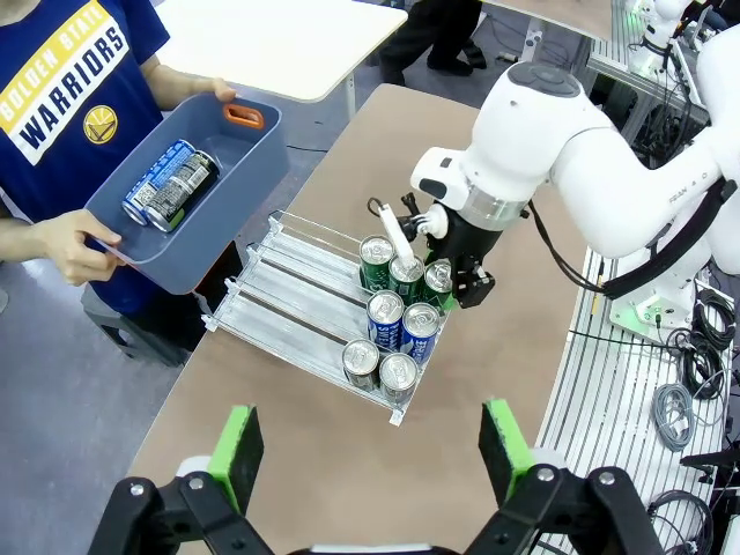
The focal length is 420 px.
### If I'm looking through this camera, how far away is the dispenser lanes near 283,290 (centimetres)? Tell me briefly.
73.7 cm.

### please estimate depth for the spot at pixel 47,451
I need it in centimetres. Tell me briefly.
Approximately 137.1 cm.

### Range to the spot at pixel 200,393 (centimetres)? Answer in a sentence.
I'd estimate 65.8 cm.

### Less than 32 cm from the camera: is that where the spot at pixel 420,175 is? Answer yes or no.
No

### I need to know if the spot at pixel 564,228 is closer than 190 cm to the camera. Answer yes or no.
Yes

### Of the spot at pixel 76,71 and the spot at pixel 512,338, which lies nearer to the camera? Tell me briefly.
Going with the spot at pixel 76,71.

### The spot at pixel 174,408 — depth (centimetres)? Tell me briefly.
Estimated at 64.4 cm.

